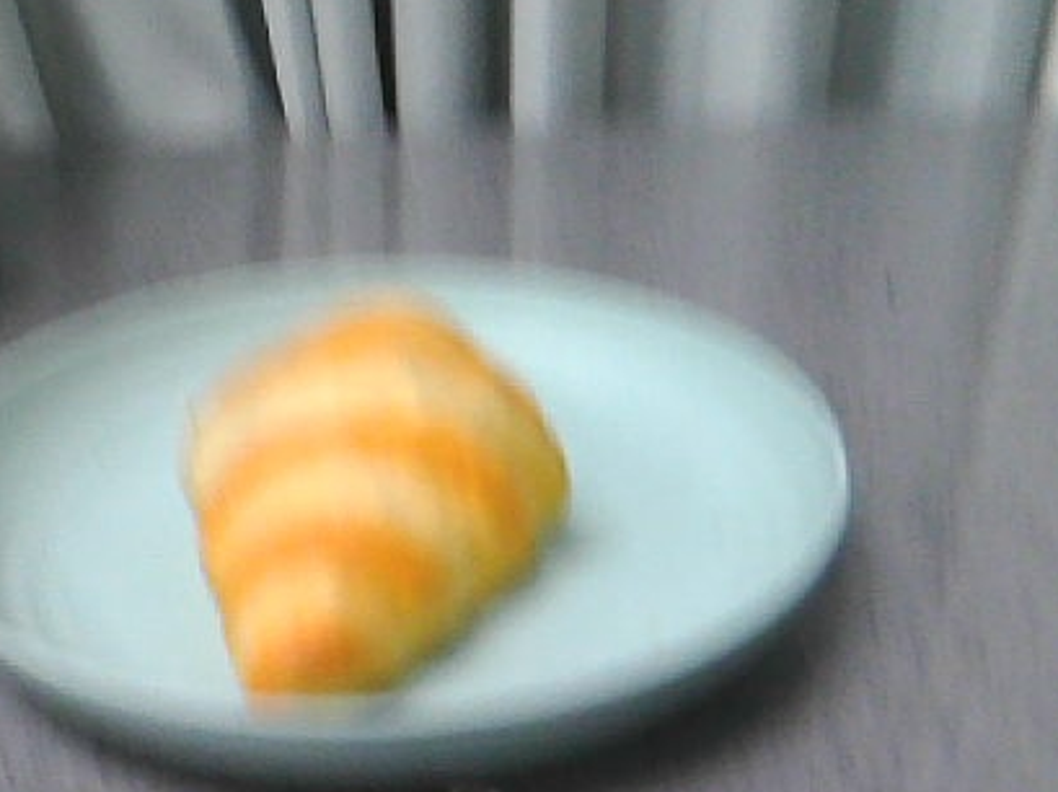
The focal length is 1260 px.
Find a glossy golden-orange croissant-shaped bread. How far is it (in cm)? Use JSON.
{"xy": [376, 482], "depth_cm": 24.5}
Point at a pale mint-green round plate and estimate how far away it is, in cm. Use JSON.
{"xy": [45, 495], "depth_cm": 30.5}
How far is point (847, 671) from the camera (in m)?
0.255
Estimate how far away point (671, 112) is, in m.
0.659
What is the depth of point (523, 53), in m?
0.633
